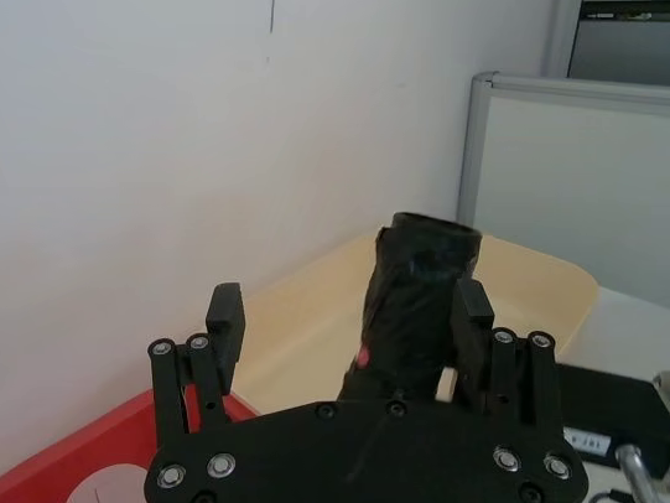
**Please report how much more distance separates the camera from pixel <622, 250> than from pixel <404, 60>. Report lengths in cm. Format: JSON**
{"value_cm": 10.3}

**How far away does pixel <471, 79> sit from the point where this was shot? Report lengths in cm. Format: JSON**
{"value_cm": 73.4}

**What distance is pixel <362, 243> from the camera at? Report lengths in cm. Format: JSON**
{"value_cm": 62.2}

